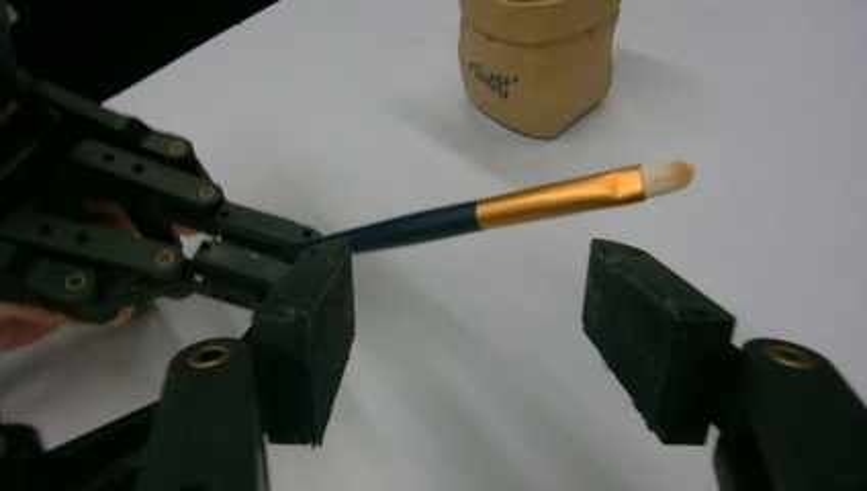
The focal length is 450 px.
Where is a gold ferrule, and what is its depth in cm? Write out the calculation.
Pixel: (612, 189)
Edges: (476, 215), (640, 182)
Span in pixels = √((640 − 476)² + (215 − 182)²) = 167 px
Real span ≈ 3.5 cm
Depth = focal length × real span ÷ span in pixels = 450 × 3.5 ÷ 167 = 9.4 cm
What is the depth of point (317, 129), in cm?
29.7
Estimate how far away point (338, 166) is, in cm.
27.1
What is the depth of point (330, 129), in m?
0.29
